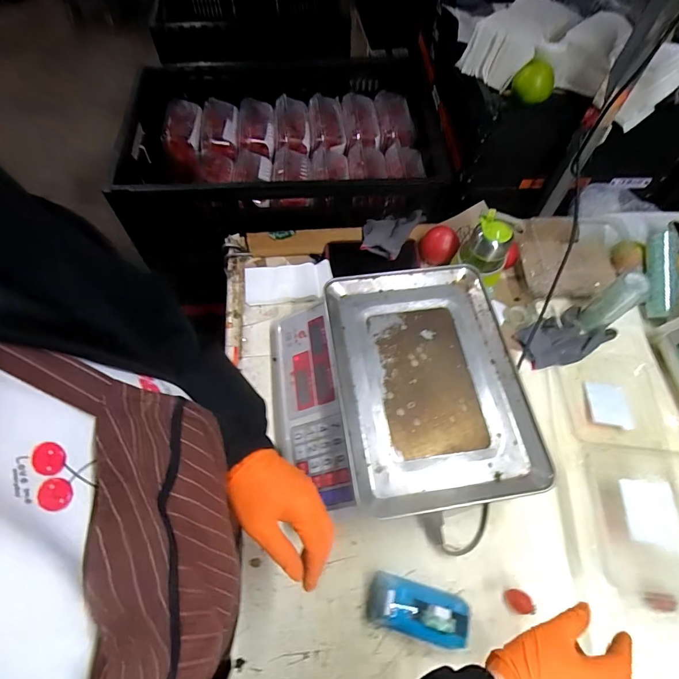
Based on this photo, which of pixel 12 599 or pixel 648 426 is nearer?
pixel 12 599

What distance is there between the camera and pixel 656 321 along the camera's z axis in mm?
683

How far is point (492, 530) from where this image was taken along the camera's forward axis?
0.543 metres

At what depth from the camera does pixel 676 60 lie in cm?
53.5

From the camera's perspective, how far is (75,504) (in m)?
0.205

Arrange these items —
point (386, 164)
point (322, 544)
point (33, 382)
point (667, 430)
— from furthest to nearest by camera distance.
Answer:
1. point (386, 164)
2. point (667, 430)
3. point (322, 544)
4. point (33, 382)

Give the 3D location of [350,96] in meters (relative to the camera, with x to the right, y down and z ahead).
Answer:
(0.025, -0.541, 0.885)

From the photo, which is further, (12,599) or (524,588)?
(524,588)

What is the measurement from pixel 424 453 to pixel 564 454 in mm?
244

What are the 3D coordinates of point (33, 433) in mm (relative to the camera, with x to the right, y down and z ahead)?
(-151, 46, 196)

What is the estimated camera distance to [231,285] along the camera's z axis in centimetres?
70.1

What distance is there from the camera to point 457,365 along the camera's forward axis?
543mm

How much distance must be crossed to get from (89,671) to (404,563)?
1.381ft

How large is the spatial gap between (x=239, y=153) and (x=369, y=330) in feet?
1.764

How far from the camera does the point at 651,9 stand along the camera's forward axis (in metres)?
0.483

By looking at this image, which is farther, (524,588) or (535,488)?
(524,588)

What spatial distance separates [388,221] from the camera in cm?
75.5

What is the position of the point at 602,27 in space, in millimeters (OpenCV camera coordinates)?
(377, -447, 570)

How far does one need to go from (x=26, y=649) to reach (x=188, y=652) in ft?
0.273

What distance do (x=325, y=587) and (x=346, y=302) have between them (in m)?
0.379

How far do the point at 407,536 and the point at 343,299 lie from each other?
13.21 inches

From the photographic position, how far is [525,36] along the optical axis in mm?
605

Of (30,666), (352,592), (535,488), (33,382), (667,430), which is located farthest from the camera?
(667,430)
